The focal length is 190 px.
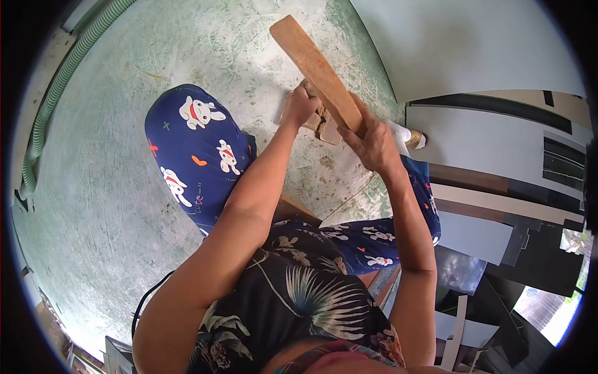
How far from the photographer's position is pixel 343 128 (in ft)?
1.002

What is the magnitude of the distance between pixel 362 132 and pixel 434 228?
36.1 cm

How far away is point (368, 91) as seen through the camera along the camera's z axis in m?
0.641

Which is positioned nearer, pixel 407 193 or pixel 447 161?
pixel 407 193

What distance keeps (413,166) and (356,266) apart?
34.8cm

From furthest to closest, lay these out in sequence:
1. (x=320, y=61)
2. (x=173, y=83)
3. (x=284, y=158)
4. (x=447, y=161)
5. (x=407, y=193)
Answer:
(x=447, y=161) → (x=173, y=83) → (x=284, y=158) → (x=407, y=193) → (x=320, y=61)

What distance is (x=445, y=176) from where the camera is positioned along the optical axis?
67.8 centimetres

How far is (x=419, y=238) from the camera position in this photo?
28.2cm

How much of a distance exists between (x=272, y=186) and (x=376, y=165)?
7.03 inches

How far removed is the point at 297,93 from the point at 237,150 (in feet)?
0.642

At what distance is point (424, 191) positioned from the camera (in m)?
0.498

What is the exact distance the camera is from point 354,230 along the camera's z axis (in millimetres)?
490

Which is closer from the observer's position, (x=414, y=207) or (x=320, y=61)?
(x=320, y=61)

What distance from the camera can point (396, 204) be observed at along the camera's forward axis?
0.304 m

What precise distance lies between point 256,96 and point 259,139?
14.0 cm

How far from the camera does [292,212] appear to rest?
1.771ft

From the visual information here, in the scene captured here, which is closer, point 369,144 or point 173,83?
point 369,144

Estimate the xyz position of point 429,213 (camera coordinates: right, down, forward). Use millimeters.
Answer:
(350, 72, 459)

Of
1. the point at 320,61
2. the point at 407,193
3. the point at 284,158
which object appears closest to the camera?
the point at 320,61

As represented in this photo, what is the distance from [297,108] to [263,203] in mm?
211

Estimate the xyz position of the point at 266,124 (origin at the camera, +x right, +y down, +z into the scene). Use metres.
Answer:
(-0.121, -0.201, 0.579)

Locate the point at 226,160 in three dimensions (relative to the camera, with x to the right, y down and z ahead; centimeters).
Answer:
(-11.8, -4.2, 26.9)

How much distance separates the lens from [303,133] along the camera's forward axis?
24.20 inches
